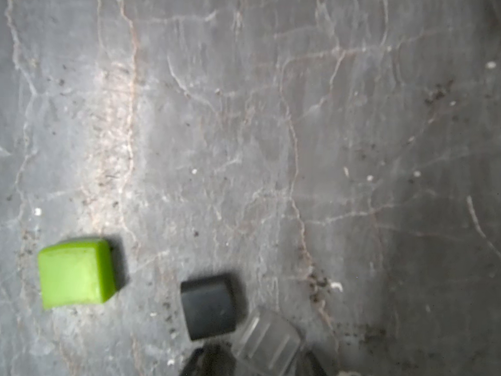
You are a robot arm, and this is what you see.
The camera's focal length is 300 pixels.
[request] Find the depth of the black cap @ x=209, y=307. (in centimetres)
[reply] approx. 9.0 cm
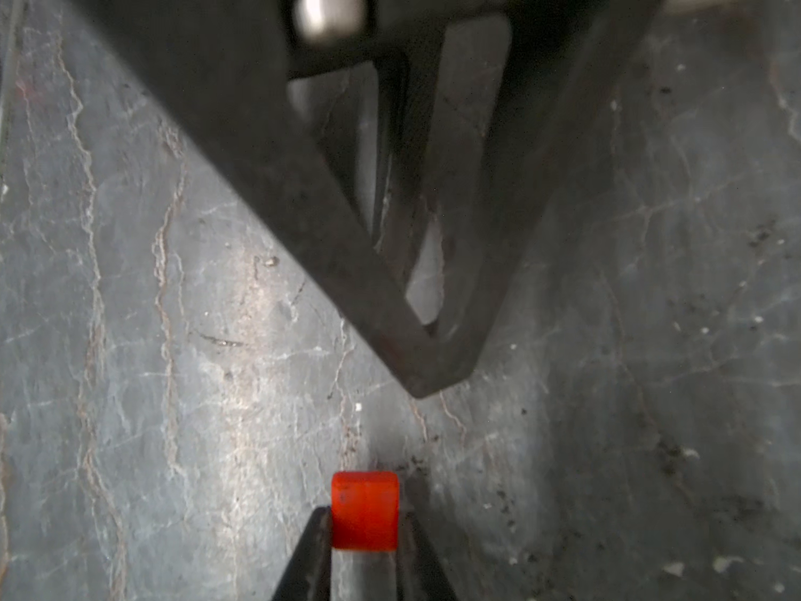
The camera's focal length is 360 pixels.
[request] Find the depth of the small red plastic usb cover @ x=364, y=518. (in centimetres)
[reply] approx. 9.0 cm
